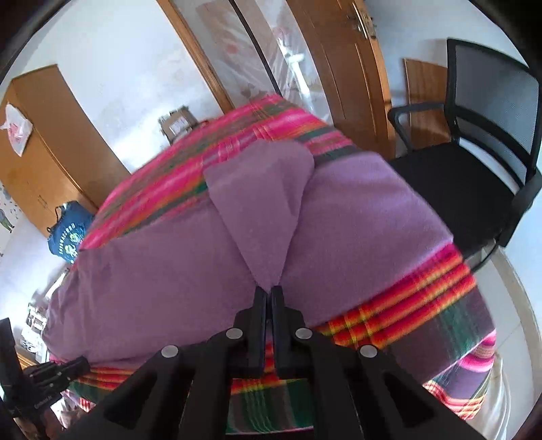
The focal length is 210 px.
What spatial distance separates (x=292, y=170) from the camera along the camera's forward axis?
18.8 centimetres

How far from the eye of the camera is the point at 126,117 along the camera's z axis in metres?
1.093

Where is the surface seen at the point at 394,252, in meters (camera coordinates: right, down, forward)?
(0.081, 0.010, 0.118)

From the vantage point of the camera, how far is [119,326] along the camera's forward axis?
0.144 metres

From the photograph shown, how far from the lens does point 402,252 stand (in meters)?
0.116

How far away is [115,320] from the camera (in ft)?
0.493

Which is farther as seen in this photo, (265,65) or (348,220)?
(265,65)

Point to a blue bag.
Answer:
(68, 234)

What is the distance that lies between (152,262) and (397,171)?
69.6cm

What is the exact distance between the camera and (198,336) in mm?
128

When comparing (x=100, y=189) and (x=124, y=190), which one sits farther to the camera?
(x=100, y=189)

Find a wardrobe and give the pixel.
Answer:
(51, 142)

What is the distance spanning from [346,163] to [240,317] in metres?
0.168

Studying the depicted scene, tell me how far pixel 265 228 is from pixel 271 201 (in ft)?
0.089

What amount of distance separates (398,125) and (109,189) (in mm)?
1726

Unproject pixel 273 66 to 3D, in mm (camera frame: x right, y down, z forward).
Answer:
(34, -1379, 1263)

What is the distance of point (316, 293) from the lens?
12.4 centimetres

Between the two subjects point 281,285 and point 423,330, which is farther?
point 281,285

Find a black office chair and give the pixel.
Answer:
(474, 162)

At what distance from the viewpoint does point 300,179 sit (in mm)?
182
